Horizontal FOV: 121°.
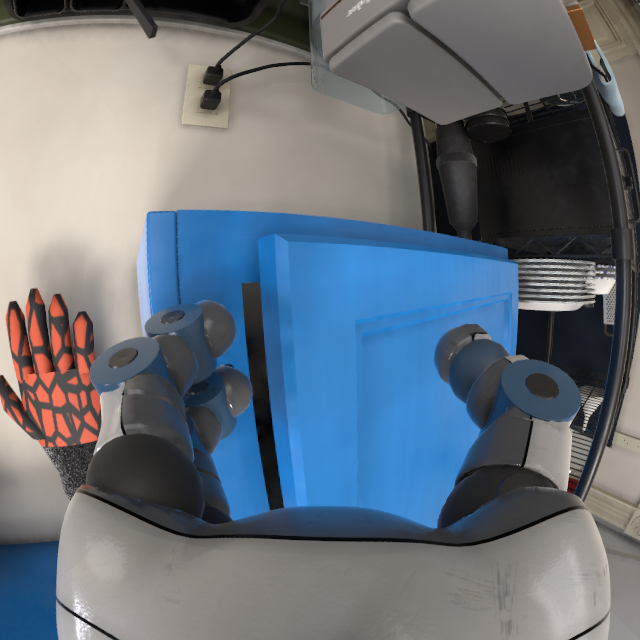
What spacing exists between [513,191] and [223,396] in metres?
0.690

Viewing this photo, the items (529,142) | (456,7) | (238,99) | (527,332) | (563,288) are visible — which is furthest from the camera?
(527,332)

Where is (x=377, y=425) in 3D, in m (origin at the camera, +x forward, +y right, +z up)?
(0.185, 0.037, -0.068)

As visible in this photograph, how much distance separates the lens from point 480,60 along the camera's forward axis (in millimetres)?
182

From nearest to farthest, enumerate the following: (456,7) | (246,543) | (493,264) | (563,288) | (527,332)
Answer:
1. (246,543)
2. (456,7)
3. (493,264)
4. (563,288)
5. (527,332)

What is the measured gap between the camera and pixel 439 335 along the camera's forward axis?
227mm

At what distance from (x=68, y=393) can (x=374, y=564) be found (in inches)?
12.82

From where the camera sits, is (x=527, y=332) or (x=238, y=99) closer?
(x=238, y=99)

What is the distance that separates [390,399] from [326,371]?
0.232 ft

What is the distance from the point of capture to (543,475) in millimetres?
45

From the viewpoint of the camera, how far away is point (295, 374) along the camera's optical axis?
5.17 inches

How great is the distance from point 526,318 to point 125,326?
1.582m

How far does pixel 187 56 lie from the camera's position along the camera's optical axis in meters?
0.312

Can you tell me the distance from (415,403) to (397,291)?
0.301ft

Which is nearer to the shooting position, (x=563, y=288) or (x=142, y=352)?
(x=142, y=352)

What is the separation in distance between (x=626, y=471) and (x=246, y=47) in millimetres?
1881

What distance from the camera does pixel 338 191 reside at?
50.2cm

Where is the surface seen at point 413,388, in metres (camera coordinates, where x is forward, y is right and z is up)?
(0.208, 0.068, -0.050)

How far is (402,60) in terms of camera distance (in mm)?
207

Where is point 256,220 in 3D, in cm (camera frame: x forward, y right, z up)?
(16.0, -3.6, 5.6)

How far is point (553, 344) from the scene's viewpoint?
1.117 metres

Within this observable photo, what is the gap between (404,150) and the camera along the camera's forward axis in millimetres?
602

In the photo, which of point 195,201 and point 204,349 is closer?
point 204,349
